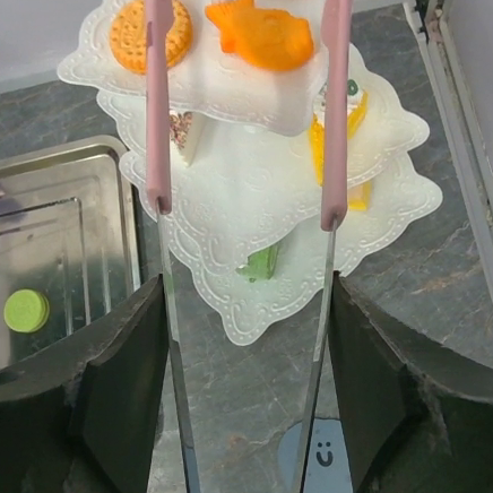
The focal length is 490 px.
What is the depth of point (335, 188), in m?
0.150
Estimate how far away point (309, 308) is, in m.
0.477
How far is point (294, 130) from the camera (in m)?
0.241
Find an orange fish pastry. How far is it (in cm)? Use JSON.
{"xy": [264, 32], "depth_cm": 25.5}
